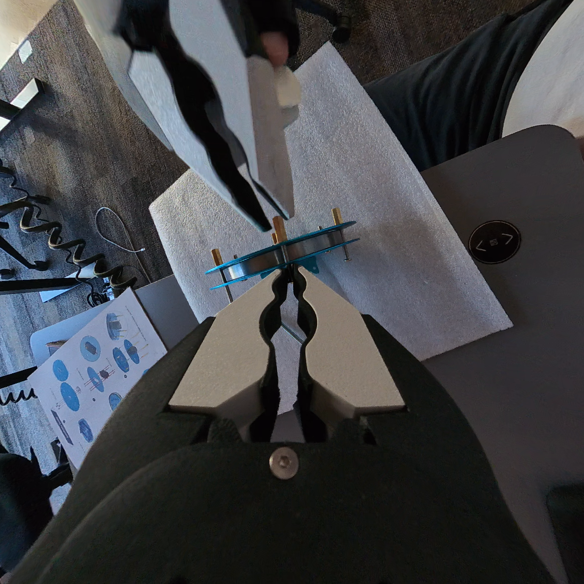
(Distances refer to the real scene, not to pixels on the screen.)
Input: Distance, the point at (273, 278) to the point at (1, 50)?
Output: 2528 mm
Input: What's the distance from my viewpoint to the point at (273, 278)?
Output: 120 mm
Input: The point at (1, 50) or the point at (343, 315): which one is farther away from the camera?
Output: the point at (1, 50)
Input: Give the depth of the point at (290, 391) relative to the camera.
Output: 275 mm
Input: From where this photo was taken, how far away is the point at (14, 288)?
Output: 1183 mm
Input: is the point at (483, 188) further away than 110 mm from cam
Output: yes
